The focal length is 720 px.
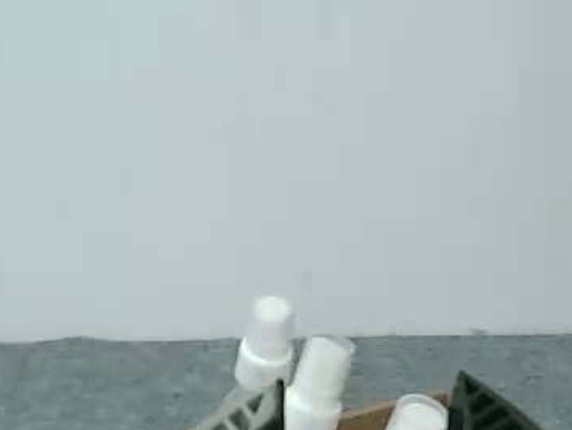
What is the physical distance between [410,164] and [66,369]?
11.10 inches

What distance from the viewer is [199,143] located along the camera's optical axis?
1.665ft

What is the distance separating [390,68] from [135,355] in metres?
0.273

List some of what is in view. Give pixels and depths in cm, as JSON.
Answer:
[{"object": "pale wall", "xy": [364, 95], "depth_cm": 50.3}]

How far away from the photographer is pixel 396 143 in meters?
0.516

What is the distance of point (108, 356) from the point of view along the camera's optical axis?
1.742 feet

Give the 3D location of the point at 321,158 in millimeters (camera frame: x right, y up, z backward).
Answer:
(25, 40, -517)

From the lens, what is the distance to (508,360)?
0.536 m

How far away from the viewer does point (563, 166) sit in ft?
1.742

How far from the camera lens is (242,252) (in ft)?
1.767

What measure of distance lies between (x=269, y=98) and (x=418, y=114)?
0.343ft

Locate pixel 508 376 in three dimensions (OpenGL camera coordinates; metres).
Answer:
(0.164, -0.119, -0.515)

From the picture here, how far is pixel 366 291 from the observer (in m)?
0.557

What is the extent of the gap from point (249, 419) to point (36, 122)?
1.381 ft

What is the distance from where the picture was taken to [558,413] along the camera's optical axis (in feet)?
1.551
